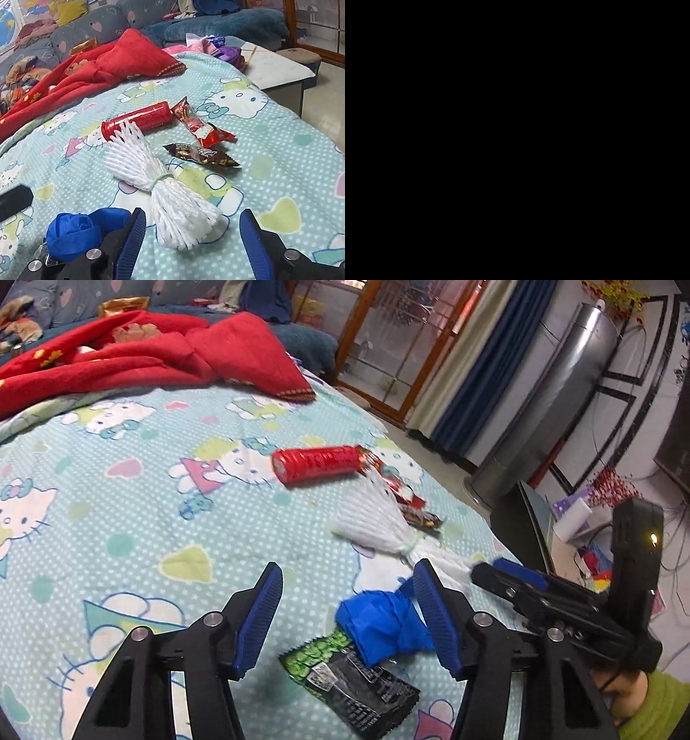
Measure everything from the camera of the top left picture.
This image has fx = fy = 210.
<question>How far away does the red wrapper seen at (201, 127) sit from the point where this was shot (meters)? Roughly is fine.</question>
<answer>approximately 0.23 m</answer>
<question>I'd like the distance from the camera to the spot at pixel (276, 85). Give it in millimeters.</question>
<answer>approximately 590 mm</answer>
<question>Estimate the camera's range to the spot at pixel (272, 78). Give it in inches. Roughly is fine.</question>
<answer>approximately 24 in</answer>
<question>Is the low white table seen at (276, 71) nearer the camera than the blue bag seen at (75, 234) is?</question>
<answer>no</answer>
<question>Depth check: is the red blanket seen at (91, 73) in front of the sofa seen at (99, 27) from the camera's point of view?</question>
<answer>yes</answer>
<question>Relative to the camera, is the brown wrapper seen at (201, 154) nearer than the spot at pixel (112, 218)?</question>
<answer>no</answer>
